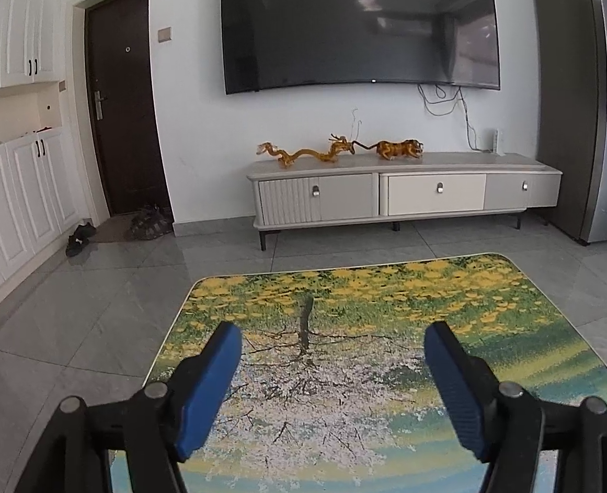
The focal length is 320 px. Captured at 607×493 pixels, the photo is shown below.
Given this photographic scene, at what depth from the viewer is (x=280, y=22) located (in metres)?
1.373

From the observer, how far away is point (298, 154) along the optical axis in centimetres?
164.5

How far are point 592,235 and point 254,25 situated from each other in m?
2.219

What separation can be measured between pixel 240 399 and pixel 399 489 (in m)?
0.198

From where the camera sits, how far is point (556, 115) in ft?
4.598

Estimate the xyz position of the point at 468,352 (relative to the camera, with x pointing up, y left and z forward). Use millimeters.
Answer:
(-135, -205, 350)

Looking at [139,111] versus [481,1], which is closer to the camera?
[481,1]

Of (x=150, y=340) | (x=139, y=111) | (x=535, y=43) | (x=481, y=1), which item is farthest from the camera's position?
(x=139, y=111)

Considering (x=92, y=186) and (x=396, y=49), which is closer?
(x=396, y=49)

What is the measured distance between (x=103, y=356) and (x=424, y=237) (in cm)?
163.8

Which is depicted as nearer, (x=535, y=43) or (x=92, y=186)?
(x=535, y=43)

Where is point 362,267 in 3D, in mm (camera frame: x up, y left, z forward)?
(-38, -106, 570)

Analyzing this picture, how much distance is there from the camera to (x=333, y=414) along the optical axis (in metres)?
0.304

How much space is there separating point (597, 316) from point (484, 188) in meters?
0.912

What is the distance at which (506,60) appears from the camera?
4.726 feet

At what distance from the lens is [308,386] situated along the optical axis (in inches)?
13.56

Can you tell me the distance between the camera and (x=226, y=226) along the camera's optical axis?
1.951 meters

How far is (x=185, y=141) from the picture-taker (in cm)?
173.2

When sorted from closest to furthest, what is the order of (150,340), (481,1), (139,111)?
(150,340), (481,1), (139,111)

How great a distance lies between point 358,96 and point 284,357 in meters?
1.572

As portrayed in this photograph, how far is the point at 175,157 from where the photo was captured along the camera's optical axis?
177.7 centimetres

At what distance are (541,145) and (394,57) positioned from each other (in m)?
1.164

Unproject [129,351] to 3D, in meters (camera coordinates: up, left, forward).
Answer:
(-0.403, 0.677, 1.064)
